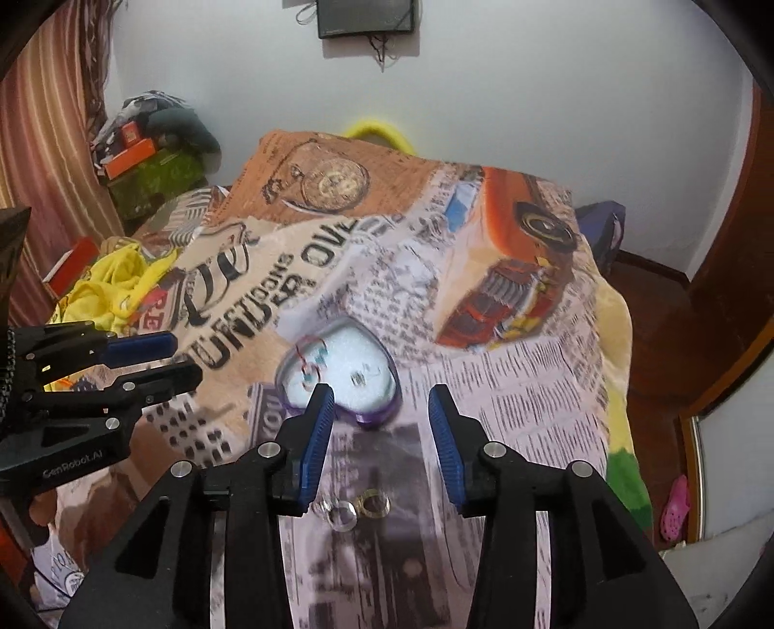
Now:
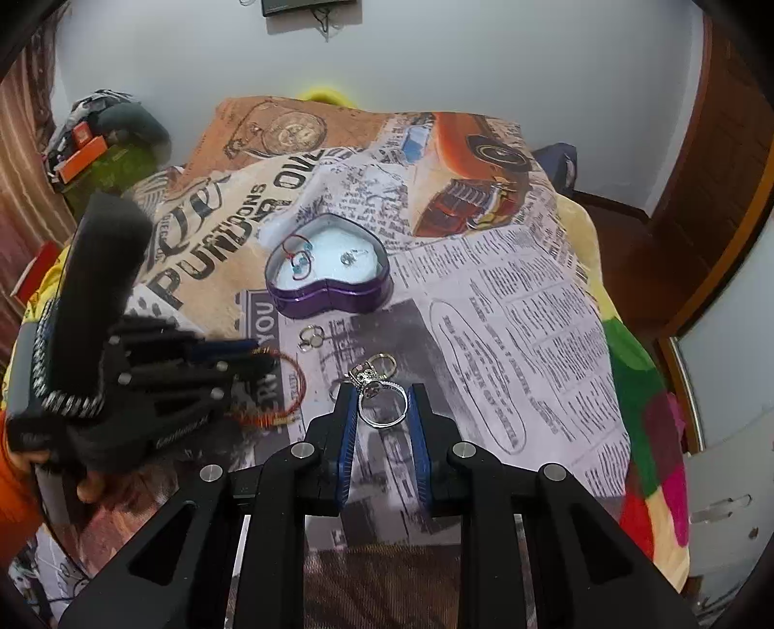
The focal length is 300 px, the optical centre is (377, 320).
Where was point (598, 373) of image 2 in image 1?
hidden
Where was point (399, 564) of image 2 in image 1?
out of view
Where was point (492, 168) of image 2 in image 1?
[536, 245]
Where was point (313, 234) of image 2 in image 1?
[331, 333]
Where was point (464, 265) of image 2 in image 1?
[478, 388]
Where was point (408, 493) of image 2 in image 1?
[368, 603]
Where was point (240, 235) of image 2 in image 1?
[259, 319]
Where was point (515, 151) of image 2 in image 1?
[563, 224]
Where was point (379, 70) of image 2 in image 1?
[433, 108]
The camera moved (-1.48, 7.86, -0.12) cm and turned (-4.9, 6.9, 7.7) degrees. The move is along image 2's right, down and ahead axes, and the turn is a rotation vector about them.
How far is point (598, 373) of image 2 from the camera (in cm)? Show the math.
Match in image 1: hidden, so can't triangulate
Estimated depth ≈ 18.6 cm
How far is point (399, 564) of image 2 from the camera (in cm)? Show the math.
Match in image 1: out of view, so can't triangulate
Estimated depth ≈ 11.3 cm
